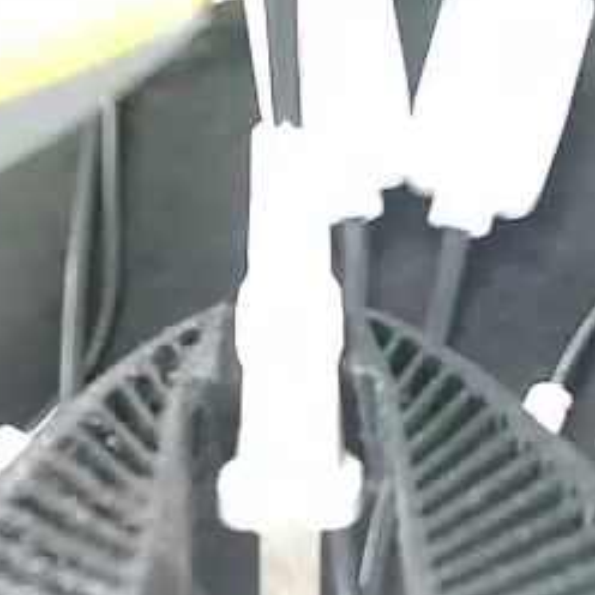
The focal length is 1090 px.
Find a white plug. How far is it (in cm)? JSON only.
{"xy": [509, 37], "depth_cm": 22.8}
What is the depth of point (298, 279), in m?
0.130
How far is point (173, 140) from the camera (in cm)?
24.3
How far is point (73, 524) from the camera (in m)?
0.093
